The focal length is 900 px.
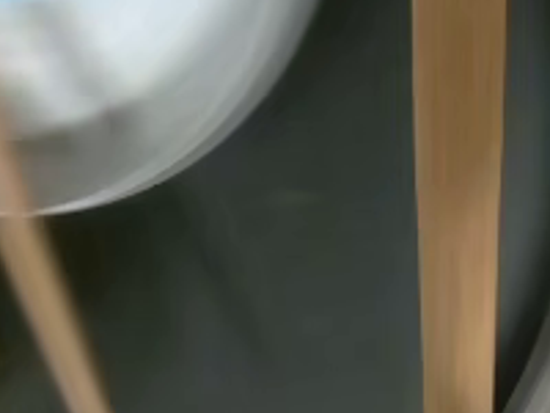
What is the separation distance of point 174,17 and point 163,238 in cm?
6.7

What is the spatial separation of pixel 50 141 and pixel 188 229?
46 mm

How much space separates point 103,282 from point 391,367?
3.67 inches

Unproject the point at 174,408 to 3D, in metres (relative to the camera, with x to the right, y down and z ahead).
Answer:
(-0.031, 0.066, 0.302)

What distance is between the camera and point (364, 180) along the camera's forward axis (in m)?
0.262

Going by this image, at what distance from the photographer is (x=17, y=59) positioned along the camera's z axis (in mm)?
271

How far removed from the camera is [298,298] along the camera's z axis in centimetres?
27.9

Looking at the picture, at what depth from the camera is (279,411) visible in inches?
11.59

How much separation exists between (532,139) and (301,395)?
11.2 cm

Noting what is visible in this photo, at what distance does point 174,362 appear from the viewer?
296mm

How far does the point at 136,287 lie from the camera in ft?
0.951

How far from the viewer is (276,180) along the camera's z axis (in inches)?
10.55

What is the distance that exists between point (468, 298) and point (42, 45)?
8.42 inches

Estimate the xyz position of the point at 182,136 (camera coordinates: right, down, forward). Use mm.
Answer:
(-24, -19, 255)

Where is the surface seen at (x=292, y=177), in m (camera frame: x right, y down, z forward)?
(0.006, -0.008, 0.266)

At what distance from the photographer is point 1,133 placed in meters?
0.279

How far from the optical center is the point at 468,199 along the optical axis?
0.240 ft
